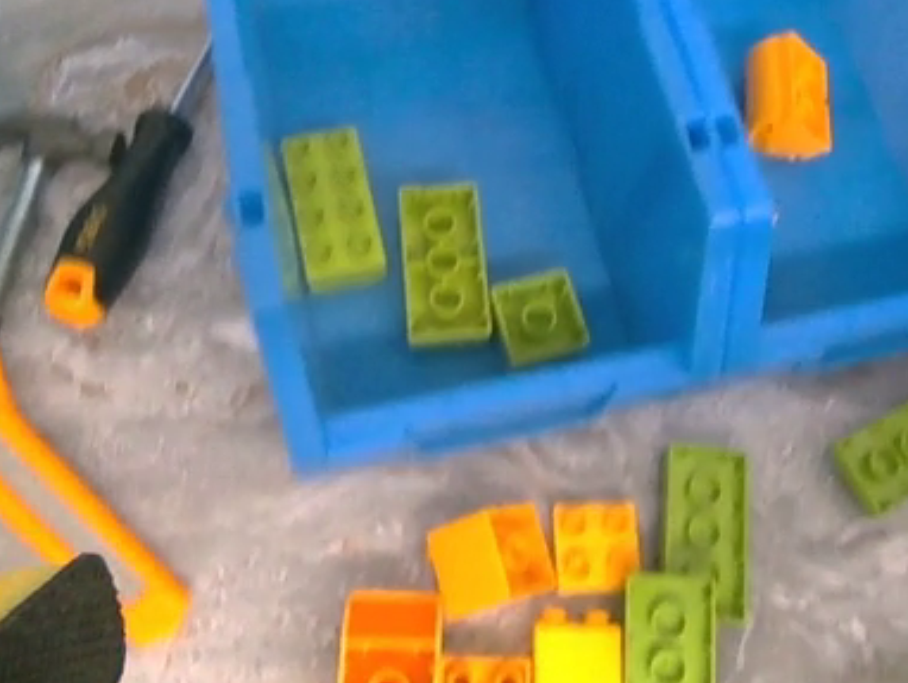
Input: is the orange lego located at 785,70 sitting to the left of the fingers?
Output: no
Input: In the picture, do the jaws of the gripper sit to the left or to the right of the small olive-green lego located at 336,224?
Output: right
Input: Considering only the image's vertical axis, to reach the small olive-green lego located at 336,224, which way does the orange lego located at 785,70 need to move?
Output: down
